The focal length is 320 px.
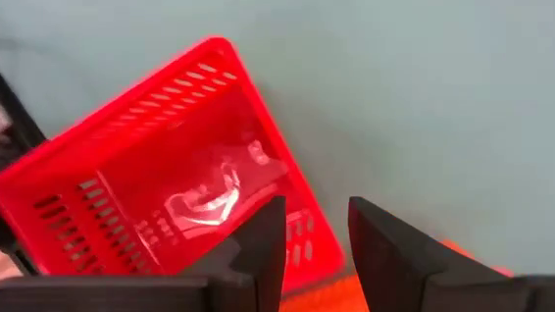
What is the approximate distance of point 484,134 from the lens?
16.5 cm

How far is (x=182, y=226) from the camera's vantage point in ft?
0.707

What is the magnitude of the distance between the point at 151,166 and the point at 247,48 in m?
0.098

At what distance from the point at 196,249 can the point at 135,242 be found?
43 millimetres

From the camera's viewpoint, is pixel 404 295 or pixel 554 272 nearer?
pixel 404 295

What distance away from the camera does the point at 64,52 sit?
0.204 meters

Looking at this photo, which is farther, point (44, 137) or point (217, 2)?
point (44, 137)

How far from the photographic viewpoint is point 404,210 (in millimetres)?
184

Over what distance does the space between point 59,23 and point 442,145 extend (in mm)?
241

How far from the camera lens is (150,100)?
15.4 cm

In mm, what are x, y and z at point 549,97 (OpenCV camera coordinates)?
(139, -30, 155)

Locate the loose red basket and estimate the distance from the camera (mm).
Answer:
(159, 185), 211 mm

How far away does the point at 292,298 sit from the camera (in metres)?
0.212

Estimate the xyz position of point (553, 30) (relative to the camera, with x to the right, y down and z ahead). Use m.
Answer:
(0.135, -0.061, 0.148)

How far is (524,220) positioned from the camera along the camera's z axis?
0.563 ft

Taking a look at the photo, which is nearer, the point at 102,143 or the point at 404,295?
the point at 404,295

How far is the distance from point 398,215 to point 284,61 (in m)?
0.111

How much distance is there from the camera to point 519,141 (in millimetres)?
163
